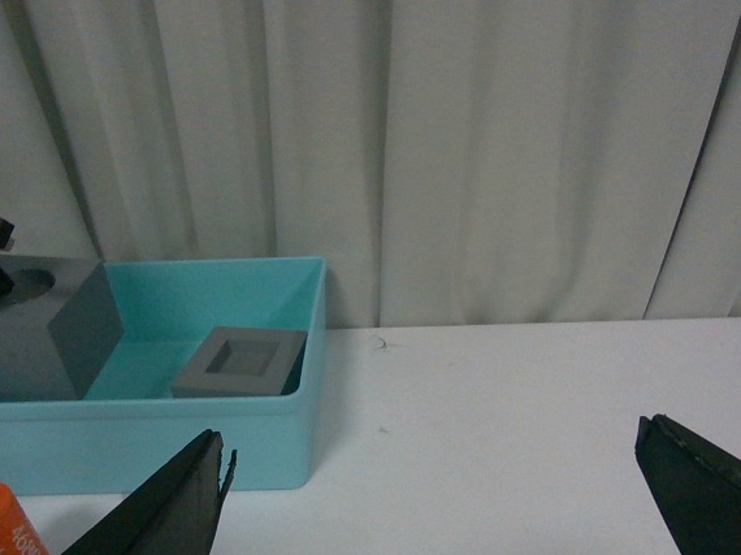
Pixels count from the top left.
Assuming x increases rightward, does the recessed cube at (239,360) have a smaller x-coordinate than the image's centre pixel? Format: JSON
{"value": "yes"}

Should an alarm that triggers when the recessed cube at (239,360) is right of the gripper in the camera view stay silent? Format: JSON
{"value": "yes"}

